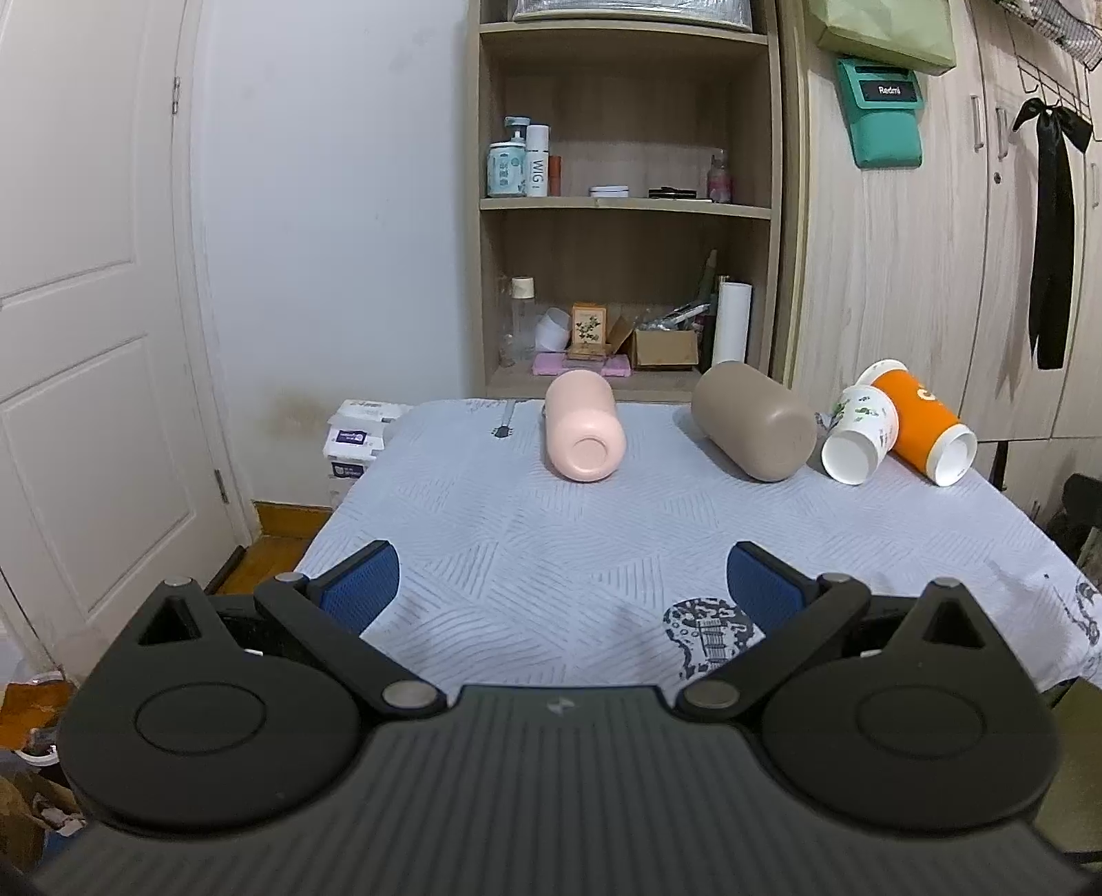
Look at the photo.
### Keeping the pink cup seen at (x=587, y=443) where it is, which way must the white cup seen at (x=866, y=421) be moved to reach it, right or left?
left

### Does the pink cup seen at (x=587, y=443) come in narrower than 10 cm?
yep

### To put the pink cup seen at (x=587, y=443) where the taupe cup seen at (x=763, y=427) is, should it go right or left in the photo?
right

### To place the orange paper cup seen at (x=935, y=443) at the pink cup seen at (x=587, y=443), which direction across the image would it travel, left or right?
left

